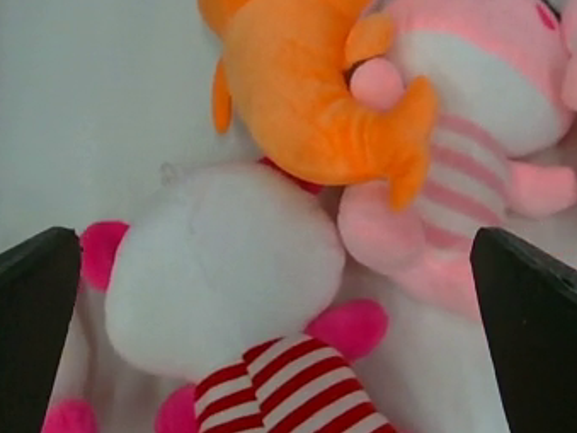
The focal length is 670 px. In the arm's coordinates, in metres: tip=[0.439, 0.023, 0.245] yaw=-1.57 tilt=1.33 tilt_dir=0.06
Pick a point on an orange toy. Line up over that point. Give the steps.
Orange toy: at (300, 24)
Going straight down, the gripper lands at: (367, 370)
Error right in the picture: about -0.018 m
Error up in the picture: about 0.153 m
Picture right, in the arm's axes = (cos(yaw), sin(yaw)) = (cos(-1.57), sin(-1.57)) = (0.001, -1.000)
Picture up, in the arm's axes = (-sin(yaw), cos(yaw)) = (1.000, 0.001)
Move = error right * picture right + error up * picture up = -0.018 * (0.001, -1.000) + 0.153 * (1.000, 0.001) = (0.153, 0.018) m
Target = tip + move = (0.439, 0.023) + (0.153, 0.018) = (0.592, 0.041) m
Length of the move = sqrt(0.153^2 + 0.018^2) = 0.154 m
Lined up to begin with (within 0.02 m)? 0.154 >= 0.02, so no
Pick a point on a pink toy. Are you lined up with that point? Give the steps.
Pink toy: at (479, 127)
Going straight down, the gripper lands at: (367, 370)
Error right in the picture: about 0.065 m
Error up in the picture: about 0.105 m
Picture right, in the arm's axes = (cos(yaw), sin(yaw)) = (cos(-1.57), sin(-1.57)) = (0.001, -1.000)
Picture up, in the arm's axes = (-sin(yaw), cos(yaw)) = (1.000, 0.001)
Move = error right * picture right + error up * picture up = 0.065 * (0.001, -1.000) + 0.105 * (1.000, 0.001) = (0.105, -0.065) m
Target = tip + move = (0.439, 0.023) + (0.105, -0.065) = (0.544, -0.042) m
Length of the move = sqrt(0.105^2 + (-0.065)^2) = 0.123 m
Lined up (within 0.02 m)? 0.123 >= 0.02, so no
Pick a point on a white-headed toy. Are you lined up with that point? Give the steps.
White-headed toy: at (232, 297)
Going straight down, the gripper lands at: (367, 370)
Error right in the picture: about -0.055 m
Error up in the picture: about 0.026 m
Picture right, in the arm's axes = (cos(yaw), sin(yaw)) = (cos(-1.57), sin(-1.57)) = (0.001, -1.000)
Picture up, in the arm's axes = (-sin(yaw), cos(yaw)) = (1.000, 0.001)
Move = error right * picture right + error up * picture up = -0.055 * (0.001, -1.000) + 0.026 * (1.000, 0.001) = (0.026, 0.055) m
Target = tip + move = (0.439, 0.023) + (0.026, 0.055) = (0.465, 0.078) m
Length of the move = sqrt(0.026^2 + 0.055^2) = 0.061 m
Lined up (within 0.02 m)? 0.061 >= 0.02, so no
